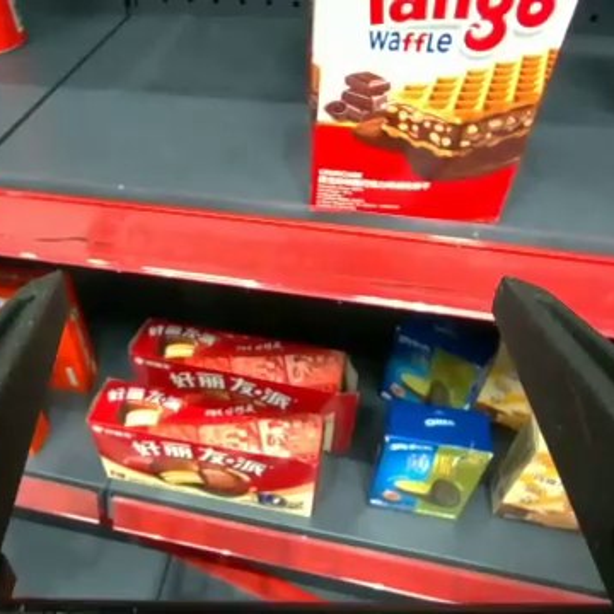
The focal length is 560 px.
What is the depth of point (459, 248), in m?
0.29
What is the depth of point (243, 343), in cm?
61.8
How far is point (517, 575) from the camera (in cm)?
59.0
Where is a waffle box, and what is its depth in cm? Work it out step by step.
Position in the image: (435, 65)
Endpoints: (318, 110), (536, 110)
Apparent span = 536 - 318 = 218 px
Actual span: about 9.8 cm
Distance from the camera = focal length * actual span / apparent span = 560 * 9.8 / 218 = 25.2 cm
